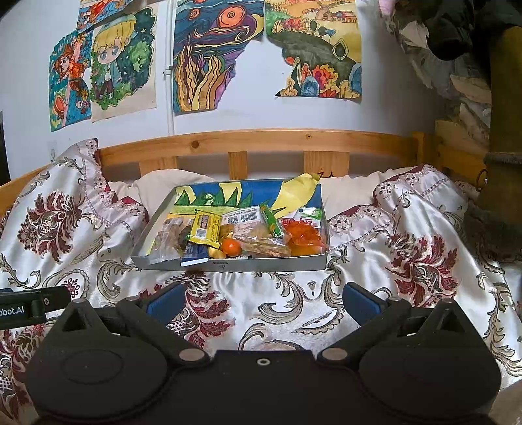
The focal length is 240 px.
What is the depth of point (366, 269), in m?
0.348
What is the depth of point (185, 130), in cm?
63.7
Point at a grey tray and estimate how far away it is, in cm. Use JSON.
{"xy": [235, 265], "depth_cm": 38.8}
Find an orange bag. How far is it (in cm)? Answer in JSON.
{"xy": [303, 239], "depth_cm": 37.7}
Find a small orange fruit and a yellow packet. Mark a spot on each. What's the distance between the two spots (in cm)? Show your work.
Small orange fruit: at (231, 247), depth ≈ 40.0 cm
Yellow packet: at (206, 230), depth ≈ 42.6 cm
Gap across the image ≈ 5.5 cm
Depth gap = 42.6 - 40.0 = 2.6 cm
Distance = sqrt(gap across the image^2 + depth gap^2) = sqrt(5.5^2 + 2.6^2) = 6.1 cm
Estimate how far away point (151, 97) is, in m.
0.590
